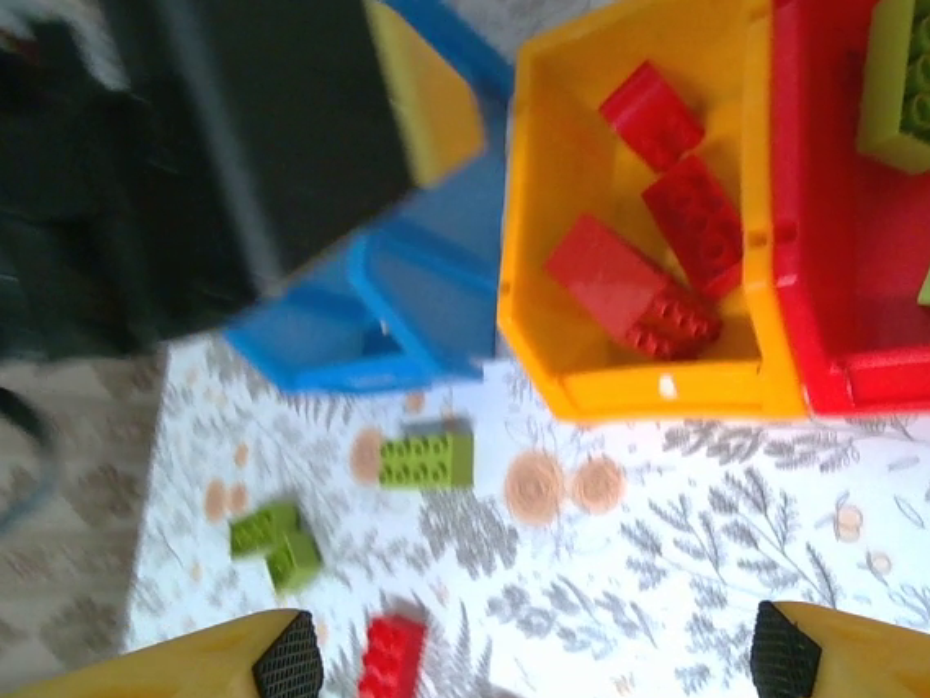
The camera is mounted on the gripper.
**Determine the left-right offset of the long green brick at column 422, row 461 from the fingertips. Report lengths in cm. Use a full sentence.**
To line the gripper up with the long green brick at column 422, row 461, it needs to move 6.3 cm left.

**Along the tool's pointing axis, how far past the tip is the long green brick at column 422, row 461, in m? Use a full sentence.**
The remaining forward travel before the fingers are even with the long green brick at column 422, row 461 is 0.264 m.

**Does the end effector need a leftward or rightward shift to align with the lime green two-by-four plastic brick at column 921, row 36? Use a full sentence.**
In this image, the lime green two-by-four plastic brick at column 921, row 36 sits on the gripper's right.

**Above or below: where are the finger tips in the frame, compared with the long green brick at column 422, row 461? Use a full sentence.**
In the frame, the finger tips are below the long green brick at column 422, row 461.

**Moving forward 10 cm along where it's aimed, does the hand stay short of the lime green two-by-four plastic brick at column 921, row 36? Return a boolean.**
true

